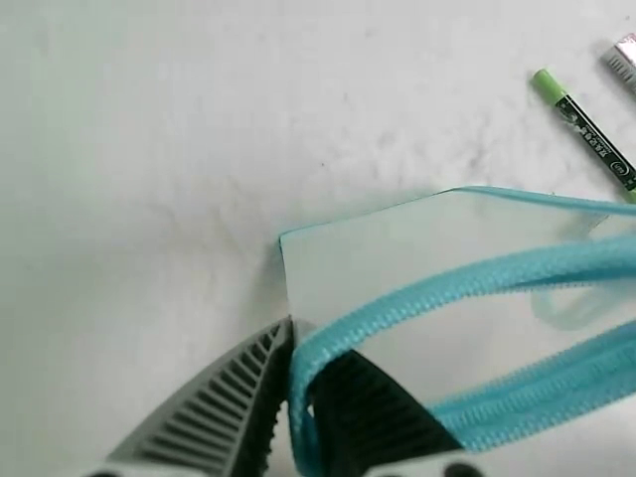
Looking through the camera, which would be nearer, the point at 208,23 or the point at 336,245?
the point at 336,245

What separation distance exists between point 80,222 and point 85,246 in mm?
18

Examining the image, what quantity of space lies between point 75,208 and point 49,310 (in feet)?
0.236

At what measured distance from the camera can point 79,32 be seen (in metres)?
0.339

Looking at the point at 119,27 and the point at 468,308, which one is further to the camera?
the point at 119,27

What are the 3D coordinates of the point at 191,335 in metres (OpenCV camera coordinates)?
(-0.084, 0.063, 0.296)

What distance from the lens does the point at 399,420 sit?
0.086 m

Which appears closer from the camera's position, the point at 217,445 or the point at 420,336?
the point at 217,445

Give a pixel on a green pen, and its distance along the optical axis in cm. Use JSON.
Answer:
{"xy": [586, 134], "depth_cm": 30.0}

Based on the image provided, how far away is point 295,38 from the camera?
327 millimetres

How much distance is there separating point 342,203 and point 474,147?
0.317 feet

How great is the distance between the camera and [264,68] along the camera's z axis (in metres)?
0.324

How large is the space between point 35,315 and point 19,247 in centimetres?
4.9

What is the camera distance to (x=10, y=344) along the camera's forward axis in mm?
303

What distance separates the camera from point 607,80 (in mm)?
305

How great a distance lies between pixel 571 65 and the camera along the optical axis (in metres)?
0.309

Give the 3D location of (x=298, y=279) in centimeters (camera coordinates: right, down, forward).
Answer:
(-1.3, 2.5, 28.0)

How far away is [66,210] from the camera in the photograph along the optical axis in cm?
31.6
